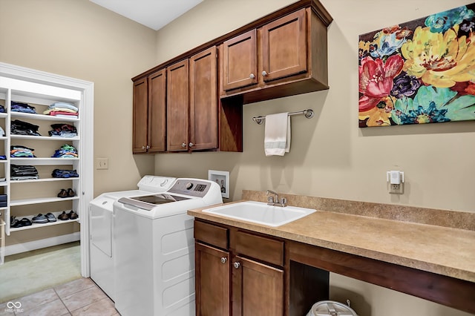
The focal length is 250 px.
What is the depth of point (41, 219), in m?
3.215
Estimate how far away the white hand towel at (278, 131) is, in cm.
191.6
